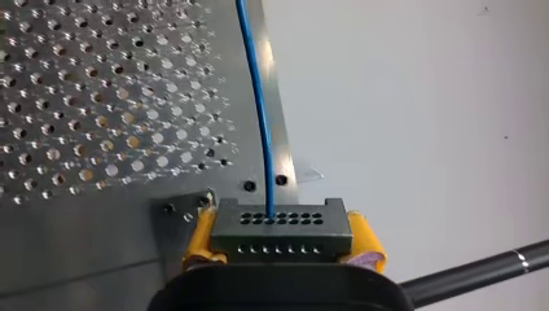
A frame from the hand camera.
Q: Guess how far the point at (80, 290) is from the lens.
A. 4.0 cm B. 31.3 cm C. 8.0 cm D. 15.8 cm
A: B.
Q: Tell me if the point at (483, 174) is nearer to the camera than 70 cm.
A. No B. Yes
A: B.
Q: Estimate how far from the lens the point at (36, 207) is.
A. 4.8 cm B. 8.9 cm C. 30.6 cm D. 16.5 cm
A: C.
Q: Do you think the point at (387, 104) or the point at (152, 96) is closer to the camera?
A. the point at (152, 96) B. the point at (387, 104)
A: A.
